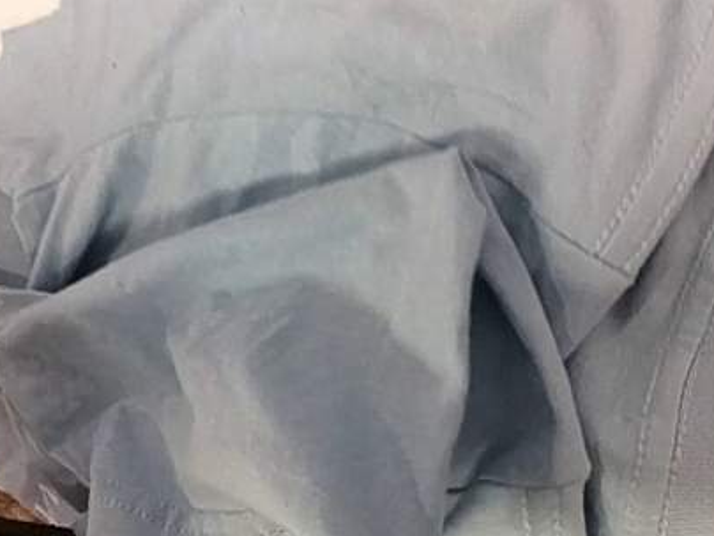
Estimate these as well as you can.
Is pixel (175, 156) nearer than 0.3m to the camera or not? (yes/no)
Yes
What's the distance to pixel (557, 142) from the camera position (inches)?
I'd say 4.7in.
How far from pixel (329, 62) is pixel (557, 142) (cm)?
They're about 6.2cm apart.
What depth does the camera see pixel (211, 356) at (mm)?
About 149mm from the camera.
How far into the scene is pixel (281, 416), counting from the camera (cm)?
It's about 13.5cm away.
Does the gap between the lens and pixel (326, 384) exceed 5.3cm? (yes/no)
Yes
